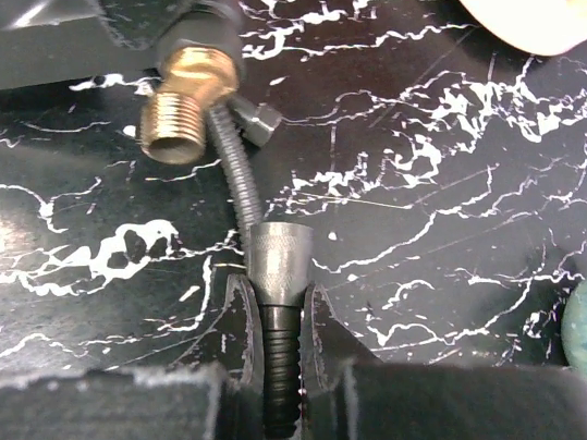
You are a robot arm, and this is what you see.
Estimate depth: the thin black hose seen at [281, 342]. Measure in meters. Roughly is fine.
Somewhere near 0.12 m.
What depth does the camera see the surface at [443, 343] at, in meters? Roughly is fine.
The camera is 0.26 m from the surface at [443, 343].
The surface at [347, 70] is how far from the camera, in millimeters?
I'd estimate 291 mm.
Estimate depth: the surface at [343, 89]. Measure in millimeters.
I'd say 285 mm.
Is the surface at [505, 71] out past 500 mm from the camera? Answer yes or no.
no
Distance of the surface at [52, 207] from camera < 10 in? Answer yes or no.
yes
